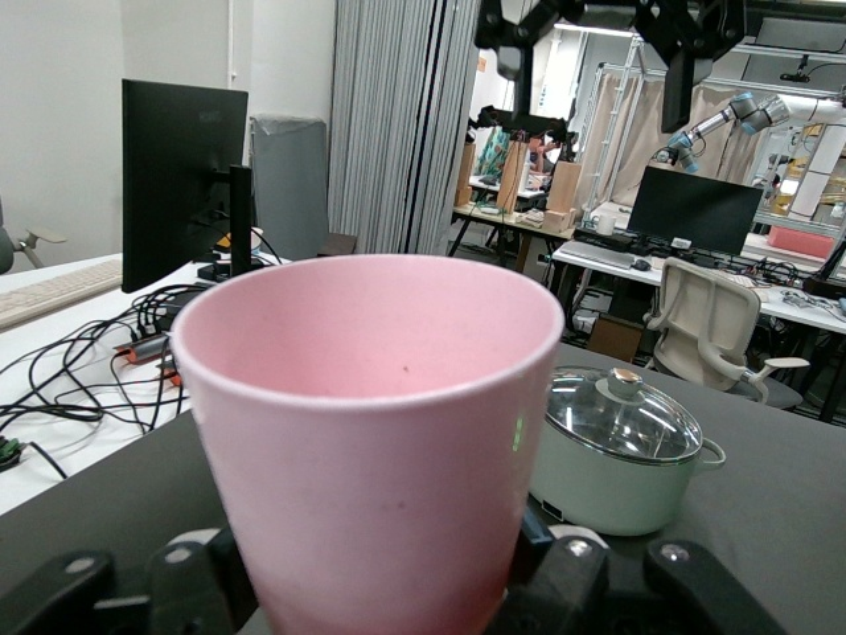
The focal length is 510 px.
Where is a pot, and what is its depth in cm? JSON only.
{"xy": [621, 443], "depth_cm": 62.9}
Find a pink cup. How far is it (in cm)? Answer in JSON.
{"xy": [348, 410], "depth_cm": 6.9}
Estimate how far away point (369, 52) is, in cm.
235.0
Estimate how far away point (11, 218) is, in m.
2.002
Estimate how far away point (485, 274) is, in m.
0.123
